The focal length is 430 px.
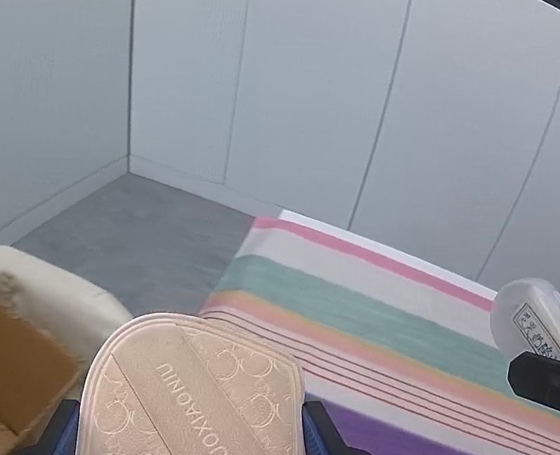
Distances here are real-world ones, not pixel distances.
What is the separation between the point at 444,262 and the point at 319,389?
1058 mm

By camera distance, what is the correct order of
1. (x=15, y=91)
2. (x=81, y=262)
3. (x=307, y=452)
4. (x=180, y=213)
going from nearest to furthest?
(x=307, y=452) → (x=15, y=91) → (x=81, y=262) → (x=180, y=213)

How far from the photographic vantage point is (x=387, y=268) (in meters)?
0.649

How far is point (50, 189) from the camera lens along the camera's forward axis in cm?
127.5

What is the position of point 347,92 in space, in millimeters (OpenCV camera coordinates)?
(212, -405, 1243)

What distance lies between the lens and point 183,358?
4.34 inches

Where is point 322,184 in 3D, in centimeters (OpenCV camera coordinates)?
(14.0, -14.2, 141.1)

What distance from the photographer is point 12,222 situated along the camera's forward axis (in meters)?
1.151

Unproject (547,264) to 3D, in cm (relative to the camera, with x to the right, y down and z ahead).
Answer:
(87.6, 7.5, 120.5)

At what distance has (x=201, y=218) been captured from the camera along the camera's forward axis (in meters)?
1.492

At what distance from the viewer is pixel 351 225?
1.438 meters

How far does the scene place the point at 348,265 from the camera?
0.634 metres

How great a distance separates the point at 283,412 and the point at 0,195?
49.90 inches

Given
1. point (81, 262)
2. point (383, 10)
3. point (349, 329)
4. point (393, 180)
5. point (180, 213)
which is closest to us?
point (349, 329)

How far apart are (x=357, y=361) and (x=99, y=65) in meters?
1.277

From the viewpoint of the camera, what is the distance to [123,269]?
3.892 ft

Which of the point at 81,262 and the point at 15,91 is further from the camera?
the point at 81,262

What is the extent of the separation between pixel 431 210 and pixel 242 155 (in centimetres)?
64.8

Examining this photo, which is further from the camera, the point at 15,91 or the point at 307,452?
the point at 15,91

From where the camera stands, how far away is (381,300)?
1.904 feet

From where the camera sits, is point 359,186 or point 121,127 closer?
point 359,186

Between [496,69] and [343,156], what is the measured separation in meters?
0.560

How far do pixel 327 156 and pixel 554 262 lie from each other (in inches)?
32.14
